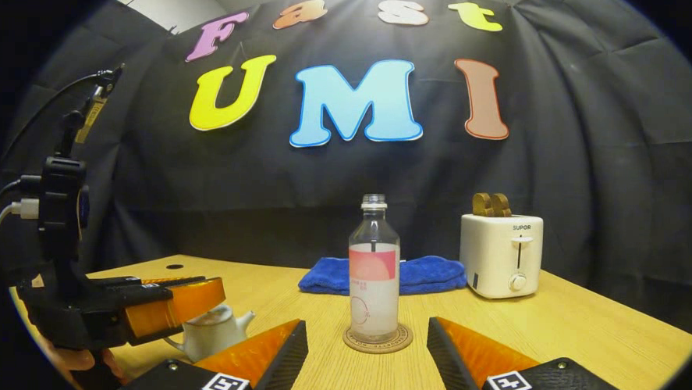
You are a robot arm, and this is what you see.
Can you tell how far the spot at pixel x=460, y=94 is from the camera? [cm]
It's 60cm away.

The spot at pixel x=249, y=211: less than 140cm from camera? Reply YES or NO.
YES

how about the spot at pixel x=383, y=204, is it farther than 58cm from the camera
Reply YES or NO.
NO

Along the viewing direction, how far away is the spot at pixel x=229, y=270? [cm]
It's 61cm away.

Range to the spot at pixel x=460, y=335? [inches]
The depth is 4in.

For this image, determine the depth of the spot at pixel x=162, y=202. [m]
0.78m, roughly.

